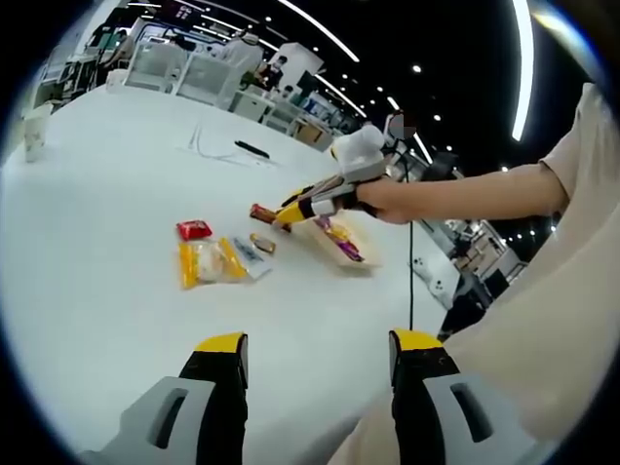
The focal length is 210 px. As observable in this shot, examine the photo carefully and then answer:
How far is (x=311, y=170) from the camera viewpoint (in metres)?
0.806

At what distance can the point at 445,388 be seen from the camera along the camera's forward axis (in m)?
0.045

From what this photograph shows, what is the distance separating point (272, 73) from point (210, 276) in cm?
427.3

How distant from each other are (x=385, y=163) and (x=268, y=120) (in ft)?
9.555

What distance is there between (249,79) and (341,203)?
124.19 inches

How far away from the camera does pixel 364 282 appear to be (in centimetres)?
39.8

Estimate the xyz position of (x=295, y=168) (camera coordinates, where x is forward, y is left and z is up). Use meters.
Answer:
(0.700, 0.050, 0.225)

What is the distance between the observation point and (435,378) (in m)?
0.053

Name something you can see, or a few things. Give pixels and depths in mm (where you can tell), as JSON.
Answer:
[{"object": "bar", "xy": [261, 212], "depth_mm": 346}, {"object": "pale container", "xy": [362, 250]}]

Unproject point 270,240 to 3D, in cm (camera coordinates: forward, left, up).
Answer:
(31.8, 6.1, -1.2)

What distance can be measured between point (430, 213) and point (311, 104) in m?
5.546

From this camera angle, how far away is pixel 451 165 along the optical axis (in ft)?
5.298

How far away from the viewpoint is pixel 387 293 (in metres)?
0.419

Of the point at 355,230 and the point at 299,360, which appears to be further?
the point at 355,230

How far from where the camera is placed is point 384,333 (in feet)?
1.014

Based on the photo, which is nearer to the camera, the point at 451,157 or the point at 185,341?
the point at 185,341

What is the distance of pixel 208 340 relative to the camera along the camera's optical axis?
0.087 meters

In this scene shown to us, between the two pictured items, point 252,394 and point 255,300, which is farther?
point 255,300
